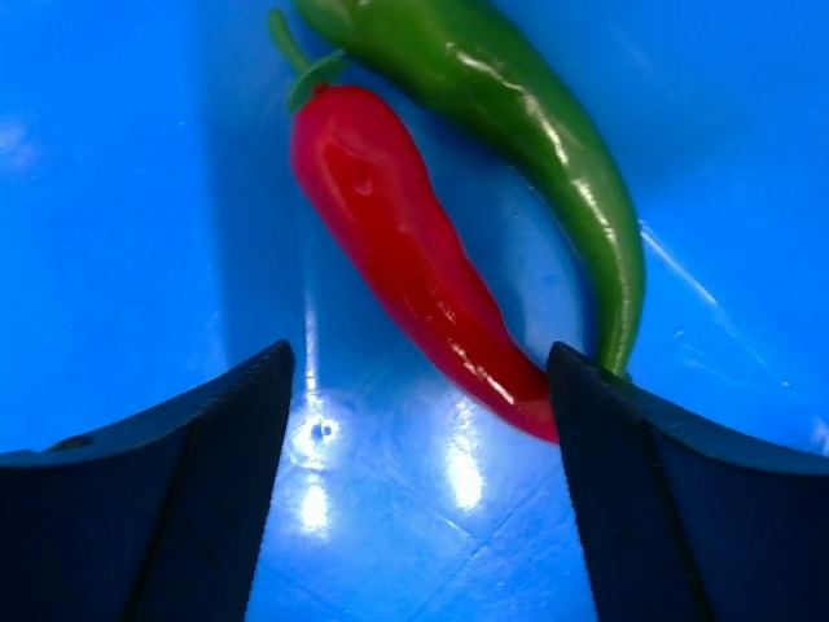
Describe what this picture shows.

A red chili and a green chili lie side by side on a glossy blue surface, with two dark gripper fingers reaching in from the bottom.

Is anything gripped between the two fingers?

No, nothing is gripped between them.

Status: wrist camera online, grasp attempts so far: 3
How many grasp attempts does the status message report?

3 attempts

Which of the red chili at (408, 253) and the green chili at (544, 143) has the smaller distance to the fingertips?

the red chili

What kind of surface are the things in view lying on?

They are lying on a shiny, scuffed blue surface.

